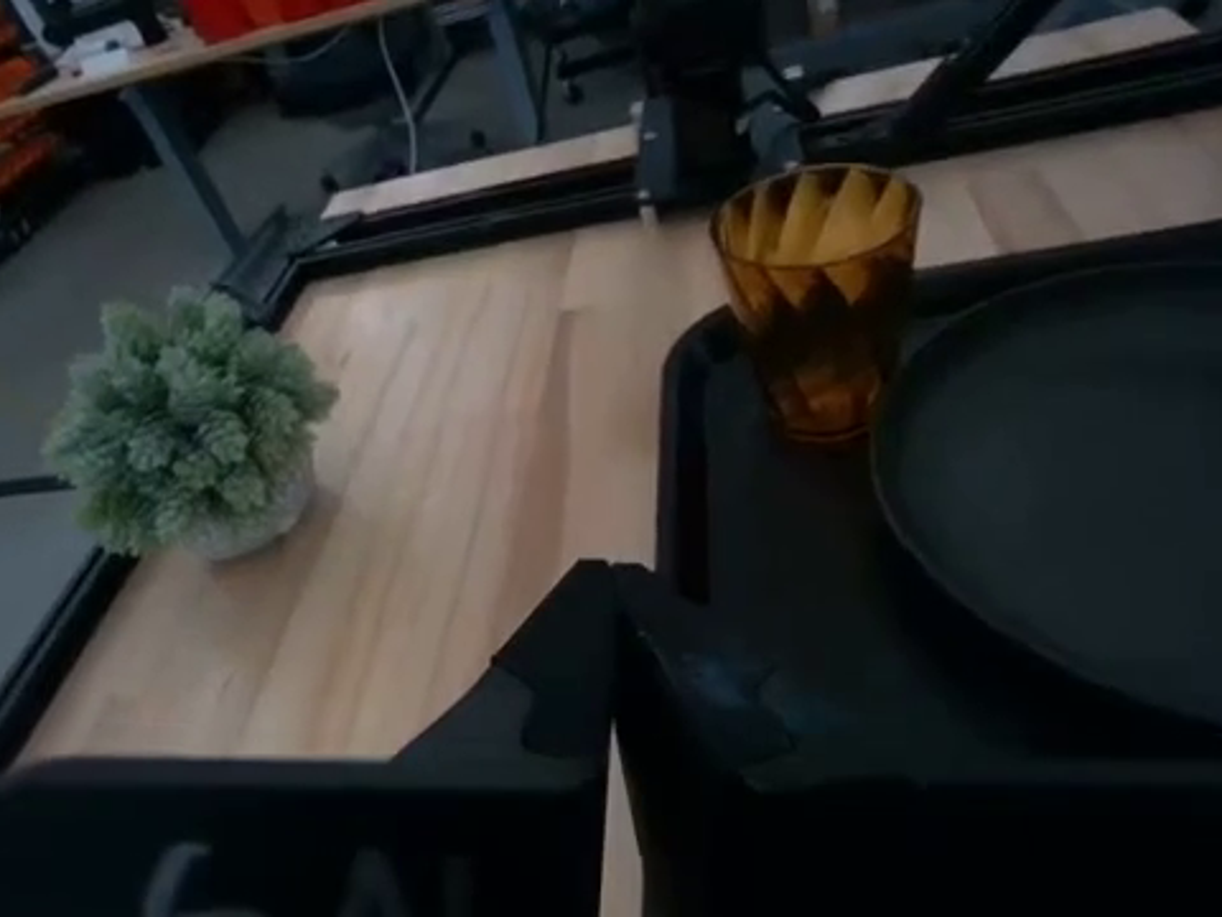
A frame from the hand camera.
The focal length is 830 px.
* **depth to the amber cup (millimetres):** 390
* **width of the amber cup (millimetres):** 75
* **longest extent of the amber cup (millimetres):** 129
